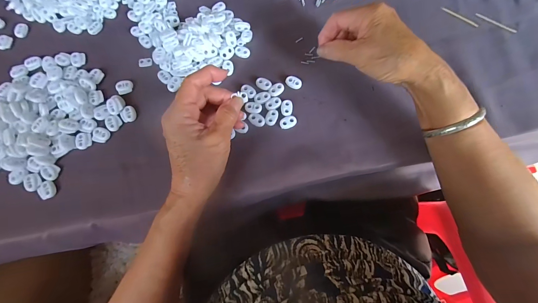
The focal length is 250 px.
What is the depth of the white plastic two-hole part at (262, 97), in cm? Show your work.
Opposite edges: (254, 101), (270, 94)
Real span: about 2.3 cm
Apparent span = sqrt((270 - 254)^2 + (101 - 94)^2) = 17 px
Distance = focal length * real span / apparent span = 250 * 2.3 / 17 = 33.8 cm
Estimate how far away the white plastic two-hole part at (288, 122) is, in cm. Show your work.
Opposite edges: (279, 122), (297, 122)
Real span: about 2.3 cm
Apparent span = 297 - 279 = 18 px
Distance = focal length * real span / apparent span = 250 * 2.3 / 18 = 31.9 cm
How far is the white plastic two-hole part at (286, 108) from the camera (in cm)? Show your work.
Opposite edges: (286, 99), (286, 116)
Real span: about 2.2 cm
Apparent span = 116 - 99 = 17 px
Distance = focal length * real span / apparent span = 250 * 2.2 / 17 = 32.4 cm
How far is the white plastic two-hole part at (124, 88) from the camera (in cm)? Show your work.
Opposite edges: (115, 87), (133, 87)
Real span: about 2.5 cm
Apparent span = 133 - 115 = 18 px
Distance = focal length * real span / apparent span = 250 * 2.5 / 18 = 34.7 cm
